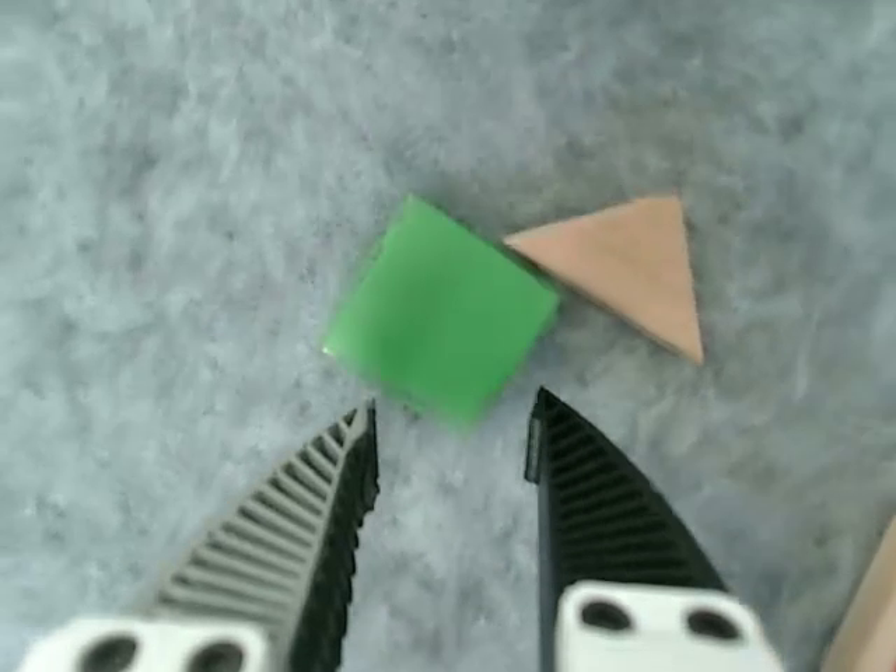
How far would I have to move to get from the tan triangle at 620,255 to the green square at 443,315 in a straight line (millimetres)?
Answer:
Close to 36 mm.
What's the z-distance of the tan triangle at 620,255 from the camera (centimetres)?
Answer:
Depth: 12.2 cm.
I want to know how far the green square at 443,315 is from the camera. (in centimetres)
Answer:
It's 12.2 cm away.
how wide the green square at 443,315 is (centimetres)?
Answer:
It measures about 3.5 cm.
